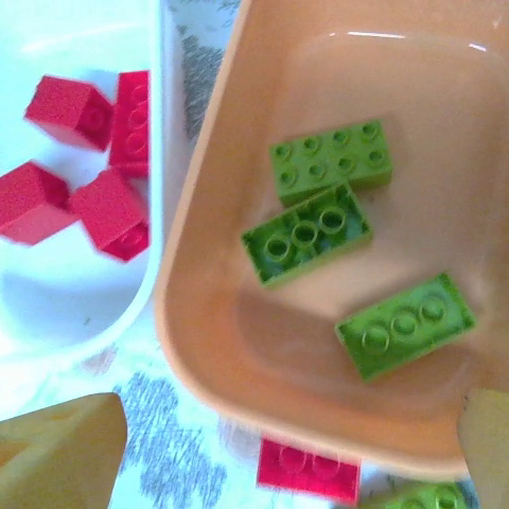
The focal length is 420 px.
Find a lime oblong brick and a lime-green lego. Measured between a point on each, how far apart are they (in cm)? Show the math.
Lime oblong brick: pixel (328, 225), depth ≈ 22.1 cm
Lime-green lego: pixel (401, 329), depth ≈ 20.9 cm
Gap in the image plane ≈ 6.4 cm
Depth gap = 22.1 - 20.9 = 1.2 cm
Distance = √(gap in the image plane² + depth gap²) = √(6.4² + 1.2²) = 6.5 cm
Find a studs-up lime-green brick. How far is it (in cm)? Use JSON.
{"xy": [440, 493], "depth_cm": 18.3}
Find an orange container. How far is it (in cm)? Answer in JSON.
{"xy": [480, 87], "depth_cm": 24.0}
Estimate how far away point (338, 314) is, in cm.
22.5
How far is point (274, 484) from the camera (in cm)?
19.4
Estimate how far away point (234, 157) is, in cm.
21.7
